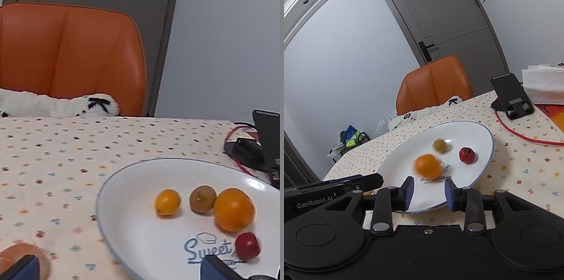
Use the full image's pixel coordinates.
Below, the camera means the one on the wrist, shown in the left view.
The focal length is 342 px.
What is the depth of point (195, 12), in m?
1.480
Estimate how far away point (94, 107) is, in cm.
70.7
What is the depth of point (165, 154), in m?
0.449
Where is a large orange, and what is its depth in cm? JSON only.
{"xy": [234, 209], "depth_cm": 29.2}
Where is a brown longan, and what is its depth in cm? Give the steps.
Pixel: (202, 198)
Edge pixels: (197, 213), (207, 185)
Apparent size = sqrt((207 - 197)^2 + (213 - 185)^2) = 30 px
Actual size: about 2.9 cm
Distance from the camera = focal length * actual size / apparent size = 342 * 2.9 / 30 = 33.1 cm
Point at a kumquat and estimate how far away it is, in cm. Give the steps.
Pixel: (167, 203)
Edge pixels: (167, 189), (167, 217)
Apparent size = 217 - 189 = 28 px
Actual size: about 2.6 cm
Distance from the camera = focal length * actual size / apparent size = 342 * 2.6 / 28 = 31.8 cm
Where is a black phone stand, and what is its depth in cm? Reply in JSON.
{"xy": [274, 149], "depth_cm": 43.8}
